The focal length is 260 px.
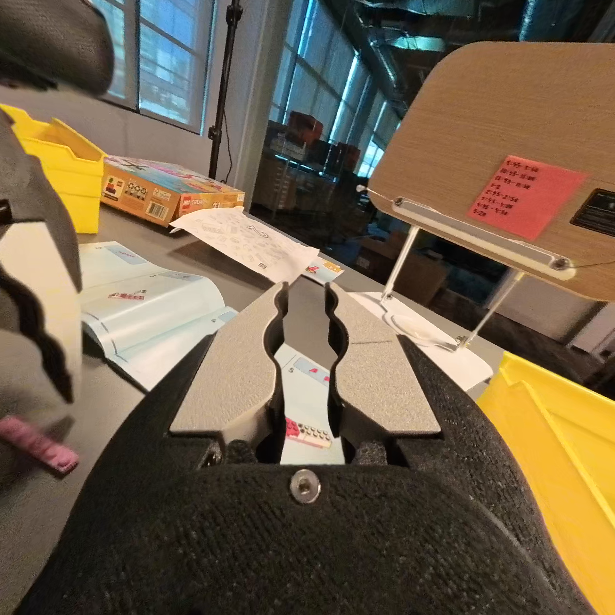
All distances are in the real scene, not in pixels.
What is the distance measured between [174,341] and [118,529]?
7.89 inches

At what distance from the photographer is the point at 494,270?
11.671 ft

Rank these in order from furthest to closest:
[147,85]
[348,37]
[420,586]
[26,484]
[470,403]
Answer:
[348,37] → [147,85] → [26,484] → [470,403] → [420,586]

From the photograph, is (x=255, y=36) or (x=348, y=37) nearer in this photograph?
(x=255, y=36)

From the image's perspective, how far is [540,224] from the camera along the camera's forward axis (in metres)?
0.28

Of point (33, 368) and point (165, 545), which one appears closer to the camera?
point (165, 545)

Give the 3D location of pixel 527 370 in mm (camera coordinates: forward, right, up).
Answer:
(179, 153, -43)

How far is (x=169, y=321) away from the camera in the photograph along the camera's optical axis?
23.7cm

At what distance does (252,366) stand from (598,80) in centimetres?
45.2

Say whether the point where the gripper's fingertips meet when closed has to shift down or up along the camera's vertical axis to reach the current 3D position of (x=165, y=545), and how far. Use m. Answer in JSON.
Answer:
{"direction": "down", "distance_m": 0.053}

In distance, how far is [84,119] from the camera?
2.21m

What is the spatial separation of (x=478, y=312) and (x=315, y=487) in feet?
12.34

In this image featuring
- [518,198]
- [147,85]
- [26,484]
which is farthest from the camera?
[147,85]

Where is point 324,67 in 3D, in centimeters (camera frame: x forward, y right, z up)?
(413.3, 26.9, 384.5)

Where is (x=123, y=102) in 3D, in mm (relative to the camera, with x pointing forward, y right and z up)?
(2411, -1723, 1920)

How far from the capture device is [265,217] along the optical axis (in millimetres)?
3767

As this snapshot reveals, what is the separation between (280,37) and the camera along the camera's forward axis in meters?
2.88

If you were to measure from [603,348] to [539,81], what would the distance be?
4466 mm

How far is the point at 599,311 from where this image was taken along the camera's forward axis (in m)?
2.85

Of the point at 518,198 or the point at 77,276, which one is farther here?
the point at 518,198

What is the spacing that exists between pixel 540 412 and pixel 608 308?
414.3 centimetres

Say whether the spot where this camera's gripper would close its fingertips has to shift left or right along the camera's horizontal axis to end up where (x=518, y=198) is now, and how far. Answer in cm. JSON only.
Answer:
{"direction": "right", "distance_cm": 24.3}

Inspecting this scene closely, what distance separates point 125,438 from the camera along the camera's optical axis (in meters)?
0.06

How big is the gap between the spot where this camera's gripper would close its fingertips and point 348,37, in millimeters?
5846

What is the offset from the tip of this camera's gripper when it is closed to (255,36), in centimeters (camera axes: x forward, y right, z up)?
(251.3, -54.1, 278.2)

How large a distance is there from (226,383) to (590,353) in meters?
4.68

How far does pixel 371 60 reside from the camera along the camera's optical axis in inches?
175.32
